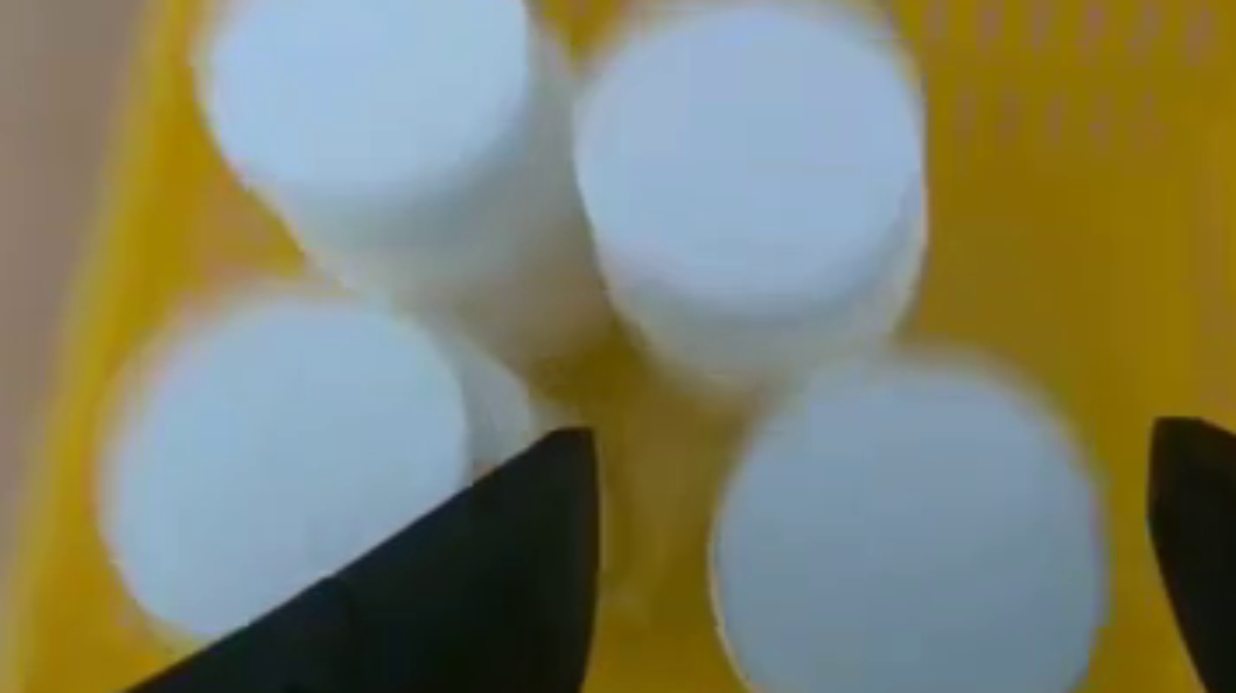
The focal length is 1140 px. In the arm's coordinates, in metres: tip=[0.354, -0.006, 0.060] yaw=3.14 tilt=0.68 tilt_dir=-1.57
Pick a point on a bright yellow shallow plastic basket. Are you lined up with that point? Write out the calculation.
Bright yellow shallow plastic basket: pixel (1167, 54)
Spot straight below the gripper: (865, 463)
Offset right in the image ≈ 0.046 m
Offset up in the image ≈ 0.060 m
Image right, in the arm's axes = (cos(yaw), sin(yaw)) = (cos(3.14), sin(3.14)) = (-1.000, 0.002)
Image up, in the arm's axes = (-sin(yaw), cos(yaw)) = (-0.002, -1.000)
Move = offset right × image right + offset up × image up = 0.046 × (-1.000, 0.002) + 0.060 × (-0.002, -1.000) = (-0.046, -0.060) m
Goal = tip + move = (0.354, -0.006) + (-0.046, -0.060) = (0.308, -0.066) m
Length of the move = √((-0.046)² + (-0.060)²) = 0.076 m
Lined up (within 0.02 m)? 0.076 ≥ 0.02, so no
